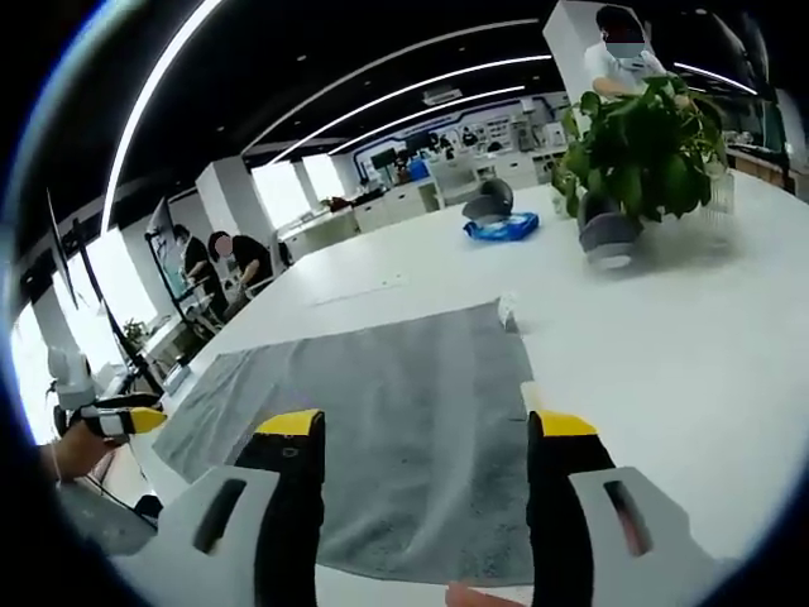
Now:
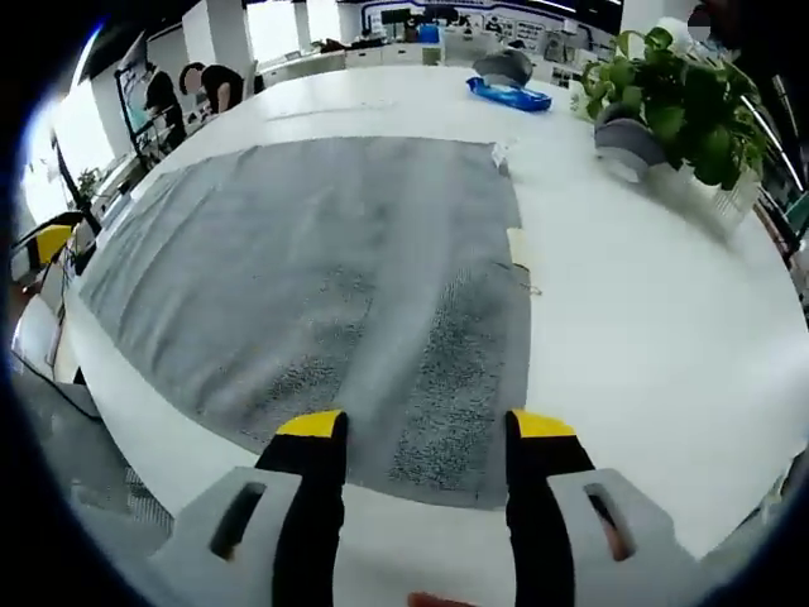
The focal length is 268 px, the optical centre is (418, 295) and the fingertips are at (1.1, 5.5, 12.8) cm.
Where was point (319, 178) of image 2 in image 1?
[367, 373]
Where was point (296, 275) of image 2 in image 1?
[370, 458]
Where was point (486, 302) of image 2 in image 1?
[509, 452]
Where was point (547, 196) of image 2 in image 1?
[550, 335]
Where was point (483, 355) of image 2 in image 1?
[513, 488]
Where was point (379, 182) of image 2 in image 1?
[417, 371]
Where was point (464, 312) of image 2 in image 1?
[495, 463]
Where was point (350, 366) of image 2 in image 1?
[422, 512]
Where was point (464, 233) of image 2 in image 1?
[487, 400]
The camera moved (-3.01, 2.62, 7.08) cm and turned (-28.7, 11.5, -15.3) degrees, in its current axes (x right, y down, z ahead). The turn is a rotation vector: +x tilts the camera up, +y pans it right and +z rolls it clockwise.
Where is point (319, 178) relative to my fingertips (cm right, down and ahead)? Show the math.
In image 1: (367, 373)
Lens distortion: too large to triangulate
Depth by eye ≈ 23.7 cm
Right of the camera ≈ -9.9 cm
Down from the camera ≈ -11.7 cm
From the fingertips = (right, down, depth) - fingertips = (-9.9, -11.7, 23.7) - (1.1, 5.5, 12.8) = (-11.0, -17.2, 10.9) cm
Between the fingers? no
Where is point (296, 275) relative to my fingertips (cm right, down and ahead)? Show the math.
In image 1: (370, 458)
Lens distortion: too large to triangulate
Depth by eye ≈ 16.9 cm
Right of the camera ≈ -8.3 cm
Down from the camera ≈ -1.4 cm
From the fingertips = (right, down, depth) - fingertips = (-8.3, -1.4, 16.9) - (1.1, 5.5, 12.8) = (-9.4, -6.9, 4.1) cm
Between the fingers? no
